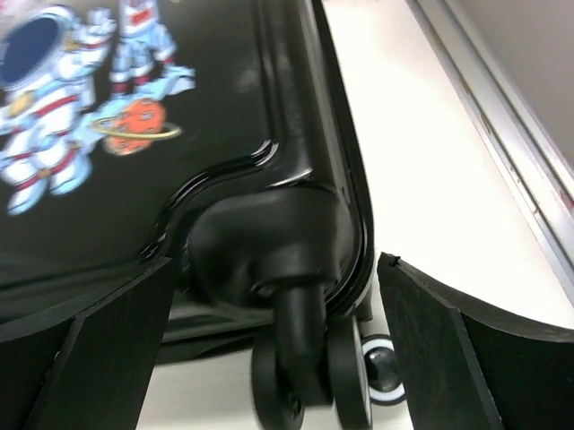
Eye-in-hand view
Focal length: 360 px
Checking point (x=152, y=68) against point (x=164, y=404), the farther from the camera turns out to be point (x=164, y=404).
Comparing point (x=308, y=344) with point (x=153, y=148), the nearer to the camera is point (x=308, y=344).
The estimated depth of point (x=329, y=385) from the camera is 6.4 in.
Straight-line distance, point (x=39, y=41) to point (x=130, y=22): 3.1 in.
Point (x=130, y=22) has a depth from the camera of 9.0 in.
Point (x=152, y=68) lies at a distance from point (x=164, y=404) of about 12.9 in.
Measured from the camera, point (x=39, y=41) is 9.9 in away.
